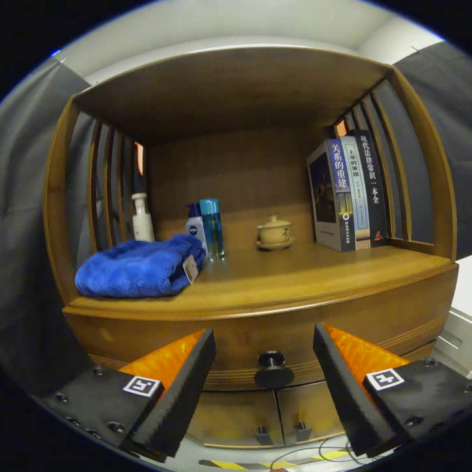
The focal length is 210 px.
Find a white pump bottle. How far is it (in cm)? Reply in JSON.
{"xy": [141, 219], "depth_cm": 43.0}
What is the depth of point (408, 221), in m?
0.31
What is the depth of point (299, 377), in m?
0.21
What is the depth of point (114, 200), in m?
0.36
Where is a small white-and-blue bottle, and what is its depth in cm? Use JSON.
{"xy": [194, 225], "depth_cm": 47.8}
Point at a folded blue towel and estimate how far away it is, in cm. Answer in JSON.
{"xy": [137, 269], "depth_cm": 22.7}
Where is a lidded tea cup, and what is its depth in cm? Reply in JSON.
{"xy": [275, 233], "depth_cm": 47.6}
